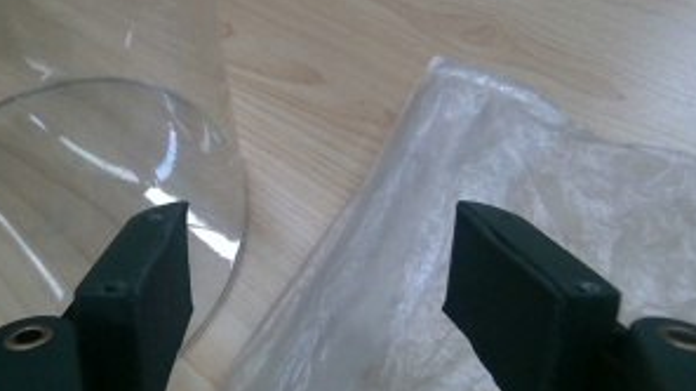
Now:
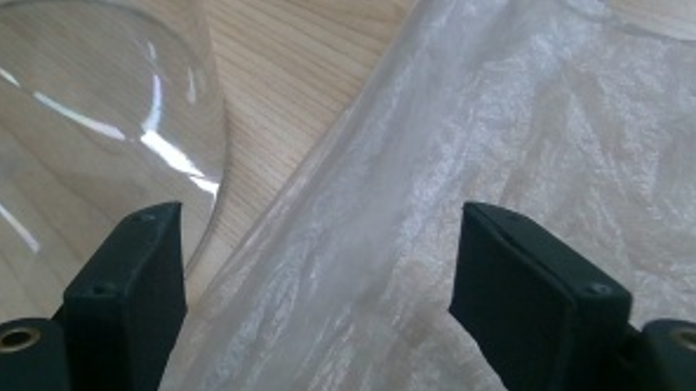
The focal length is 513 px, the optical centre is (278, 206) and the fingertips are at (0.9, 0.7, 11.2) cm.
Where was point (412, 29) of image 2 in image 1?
[401, 135]
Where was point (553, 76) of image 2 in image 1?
[520, 177]
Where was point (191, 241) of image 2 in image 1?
[205, 308]
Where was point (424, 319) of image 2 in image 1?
out of view
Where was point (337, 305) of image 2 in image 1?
[344, 381]
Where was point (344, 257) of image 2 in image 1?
[348, 338]
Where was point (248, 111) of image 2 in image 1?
[260, 204]
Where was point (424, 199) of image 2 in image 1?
[415, 285]
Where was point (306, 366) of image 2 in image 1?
out of view
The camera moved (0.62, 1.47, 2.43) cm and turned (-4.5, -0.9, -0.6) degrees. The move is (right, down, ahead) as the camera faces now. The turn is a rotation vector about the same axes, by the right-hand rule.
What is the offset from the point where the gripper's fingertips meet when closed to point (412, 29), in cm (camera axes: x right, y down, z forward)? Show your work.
In image 1: (401, 135)
Lens distortion: small
Corrected for the turn = (401, 135) rotated by (4.5, 0.9, 0.6) degrees = (412, 94)
Disparity in y = 94 - 29 = 65 px
Pixels from centre = 94 - 206 = -112 px
Depth = (focal length · move down - pixels from centre · move ahead) / disparity = (513 · 1.47 - (-112) · 2.43) / 65 = (754.11 - (-272.16)) / 65 = 1026.27 / 65 = 15.8 cm
Right of the camera = (x - centre x) · depth / focal length = (412 - 278) · 15.8 / 513 = 4.1 cm
Down from the camera = (y - centre y) · depth / focal length = (29 - 206) · 15.8 / 513 = -5.5 cm
From the fingertips = (right, down, depth) - fingertips = (4.1, -5.5, 15.8) - (0.9, 0.7, 11.2) = (3.2, -6.2, 4.6) cm
If I closed now, would that point be between the fingertips? no
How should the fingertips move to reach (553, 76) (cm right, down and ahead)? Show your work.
In image 1: (520, 177)
Lens distortion: small
Corrected for the turn = (520, 177) rotated by (4.5, 0.9, 0.6) degrees = (532, 139)
Disparity in y = 139 - 76 = 63 px
Pixels from centre = 139 - 206 = -67 px
Depth = (focal length · move down - pixels from centre · move ahead) / disparity = (513 · 1.47 - (-67) · 2.43) / 63 = (754.11 - (-162.81)) / 63 = 916.92 / 63 = 14.6 cm
Right of the camera = (x - centre x) · depth / focal length = (553 - 278) · 14.6 / 513 = 7.8 cm
Down from the camera = (y - centre y) · depth / focal length = (76 - 206) · 14.6 / 513 = -3.7 cm
From the fingertips = (right, down, depth) - fingertips = (7.8, -3.7, 14.6) - (0.9, 0.7, 11.2) = (6.9, -4.4, 3.4) cm
If I closed now, would that point be between the fingertips? no
